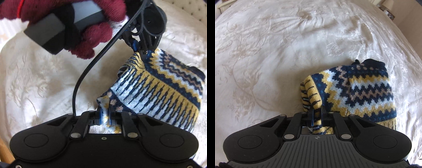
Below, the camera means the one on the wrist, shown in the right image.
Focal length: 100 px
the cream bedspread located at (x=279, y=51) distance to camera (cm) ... 18.6
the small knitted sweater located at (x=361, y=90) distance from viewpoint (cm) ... 17.2
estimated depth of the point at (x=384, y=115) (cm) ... 15.9
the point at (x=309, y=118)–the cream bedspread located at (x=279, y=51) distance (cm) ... 15.7
